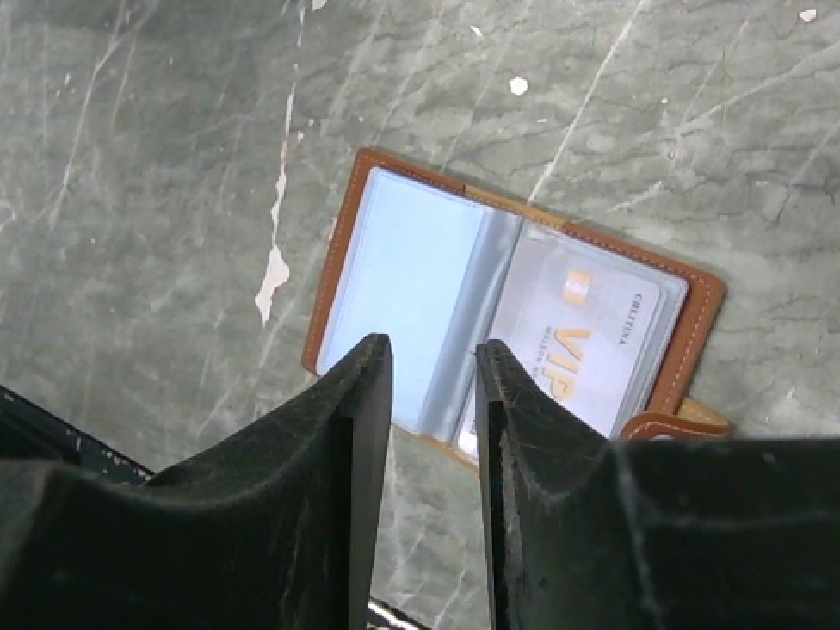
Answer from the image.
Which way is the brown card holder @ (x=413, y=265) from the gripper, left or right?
Left
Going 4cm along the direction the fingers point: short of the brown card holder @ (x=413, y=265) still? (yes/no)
Yes
